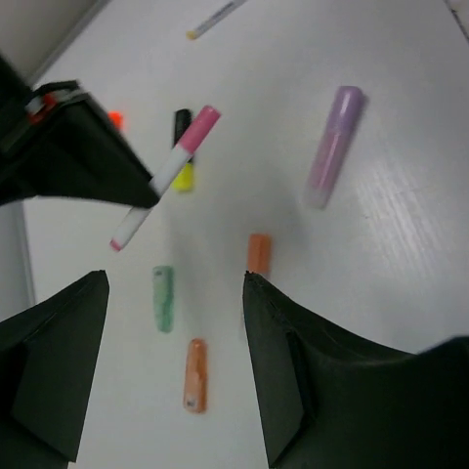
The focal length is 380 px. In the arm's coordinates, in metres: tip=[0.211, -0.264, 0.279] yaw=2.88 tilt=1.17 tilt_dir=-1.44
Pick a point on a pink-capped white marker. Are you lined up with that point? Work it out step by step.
Pink-capped white marker: at (187, 147)
Spot straight below the gripper: (380, 284)
Gap right in the picture ≈ -0.050 m
Gap up in the picture ≈ 0.087 m
Picture right, in the arm's axes = (cos(yaw), sin(yaw)) = (cos(2.88), sin(2.88)) = (-0.966, 0.259)
Picture up, in the arm's axes = (-sin(yaw), cos(yaw)) = (-0.259, -0.966)
Move = gap right · picture right + gap up · picture up = -0.050 · (-0.966, 0.259) + 0.087 · (-0.259, -0.966) = (0.026, -0.097) m
Target = tip + move = (0.211, -0.264) + (0.026, -0.097) = (0.237, -0.361) m
Length of the move = √(0.026² + (-0.097)²) = 0.100 m
Lined up (within 0.02 m)? 0.100 ≥ 0.02, so no
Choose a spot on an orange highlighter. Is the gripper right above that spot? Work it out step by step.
Orange highlighter: at (195, 390)
Spot straight below the gripper: (380, 284)
Gap right in the picture ≈ -0.204 m
Gap up in the picture ≈ -0.120 m
Picture right, in the arm's axes = (cos(yaw), sin(yaw)) = (cos(2.88), sin(2.88)) = (-0.966, 0.259)
Picture up, in the arm's axes = (-sin(yaw), cos(yaw)) = (-0.259, -0.966)
Move = gap right · picture right + gap up · picture up = -0.204 · (-0.966, 0.259) + (-0.120) · (-0.259, -0.966) = (0.228, 0.063) m
Target = tip + move = (0.211, -0.264) + (0.228, 0.063) = (0.439, -0.201) m
Length of the move = √(0.228² + 0.063²) = 0.237 m
Lined up (within 0.02 m)? 0.237 ≥ 0.02, so no
